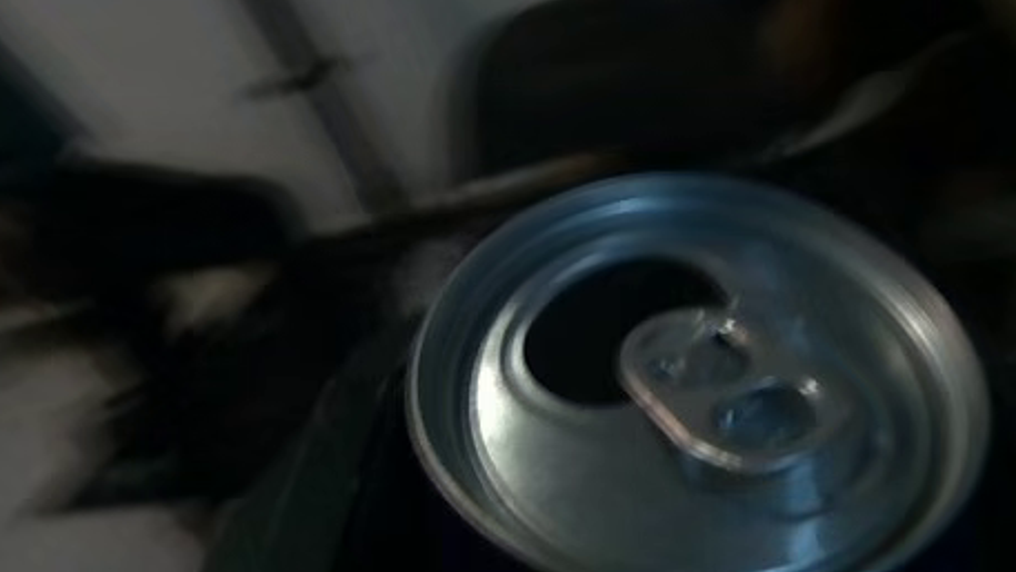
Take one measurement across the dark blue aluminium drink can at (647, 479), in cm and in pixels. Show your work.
True span ≈ 4.2 cm
Opposite edges: (430, 479), (977, 479)
Span in the image = 977 − 430 = 547 px
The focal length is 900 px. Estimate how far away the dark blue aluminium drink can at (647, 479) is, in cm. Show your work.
Distance from the camera = focal length × true span ÷ span in the image = 900 × 4.2 ÷ 547 = 6.9 cm
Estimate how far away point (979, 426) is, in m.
0.07
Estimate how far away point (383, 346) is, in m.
0.08
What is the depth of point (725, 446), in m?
0.07
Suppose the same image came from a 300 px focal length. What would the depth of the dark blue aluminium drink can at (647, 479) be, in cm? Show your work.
Distance from the camera = focal length × true span ÷ span in the image = 300 × 4.2 ÷ 547 = 2.3 cm
